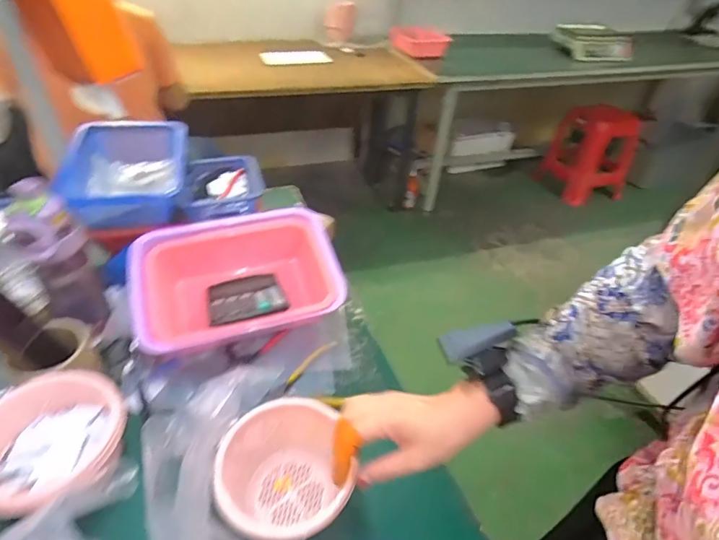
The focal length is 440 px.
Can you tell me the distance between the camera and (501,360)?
39.8cm

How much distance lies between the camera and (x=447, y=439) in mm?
377

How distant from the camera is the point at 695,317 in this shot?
11.38 inches

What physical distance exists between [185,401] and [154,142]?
57.2 centimetres

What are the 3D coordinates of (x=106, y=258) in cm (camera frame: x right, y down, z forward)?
(-45.2, -2.1, 78.5)

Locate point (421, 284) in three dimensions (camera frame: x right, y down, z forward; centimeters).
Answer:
(30.9, 7.3, 217.6)

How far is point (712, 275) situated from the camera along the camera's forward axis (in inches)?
10.66

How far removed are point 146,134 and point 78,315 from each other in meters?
0.417

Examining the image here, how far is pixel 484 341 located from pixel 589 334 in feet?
0.293

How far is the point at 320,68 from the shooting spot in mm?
2450

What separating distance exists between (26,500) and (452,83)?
234.4 centimetres

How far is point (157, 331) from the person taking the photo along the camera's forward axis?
606 millimetres

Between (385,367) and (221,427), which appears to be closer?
(221,427)

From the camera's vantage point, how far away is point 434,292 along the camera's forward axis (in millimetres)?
2190

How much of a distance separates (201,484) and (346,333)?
12.41 inches

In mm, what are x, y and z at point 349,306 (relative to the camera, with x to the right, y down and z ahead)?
(-18, 67, 804)

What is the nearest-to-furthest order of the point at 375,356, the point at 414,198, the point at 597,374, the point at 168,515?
the point at 597,374, the point at 168,515, the point at 375,356, the point at 414,198

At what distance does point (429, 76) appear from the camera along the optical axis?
7.507ft

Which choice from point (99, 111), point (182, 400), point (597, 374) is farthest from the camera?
point (99, 111)

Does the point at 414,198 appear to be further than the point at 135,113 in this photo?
Yes

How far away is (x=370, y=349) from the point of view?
72.4cm

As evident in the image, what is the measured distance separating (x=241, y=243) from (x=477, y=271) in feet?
5.655

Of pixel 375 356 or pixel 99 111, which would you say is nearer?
pixel 375 356
